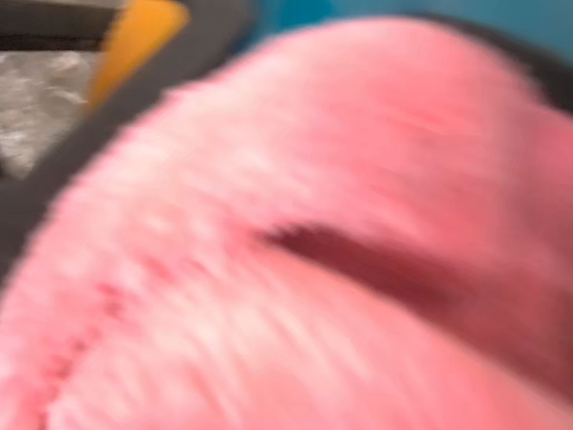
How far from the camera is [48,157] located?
53 millimetres

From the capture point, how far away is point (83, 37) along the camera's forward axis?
0.098 metres

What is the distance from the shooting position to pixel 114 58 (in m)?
0.082

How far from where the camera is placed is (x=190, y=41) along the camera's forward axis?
0.072m

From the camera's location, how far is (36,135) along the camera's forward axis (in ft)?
0.641

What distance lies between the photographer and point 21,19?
0.087 meters

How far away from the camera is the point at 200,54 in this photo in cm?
7.3

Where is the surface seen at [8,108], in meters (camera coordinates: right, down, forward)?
(-0.167, -0.059, 0.204)

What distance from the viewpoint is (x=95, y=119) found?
0.058m

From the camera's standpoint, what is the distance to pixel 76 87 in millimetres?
196

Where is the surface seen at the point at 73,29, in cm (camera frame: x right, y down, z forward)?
(-5.8, -4.7, 9.5)
